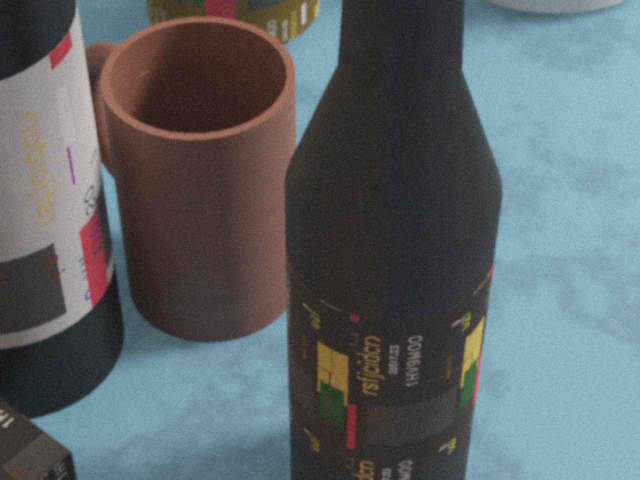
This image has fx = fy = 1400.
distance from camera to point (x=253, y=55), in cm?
The camera is separated from point (x=253, y=55) by 50.2 cm.
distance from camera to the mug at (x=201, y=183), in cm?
The camera is separated from the mug at (x=201, y=183) by 46.8 cm.
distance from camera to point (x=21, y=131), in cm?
The camera is separated from point (x=21, y=131) by 41.3 cm.
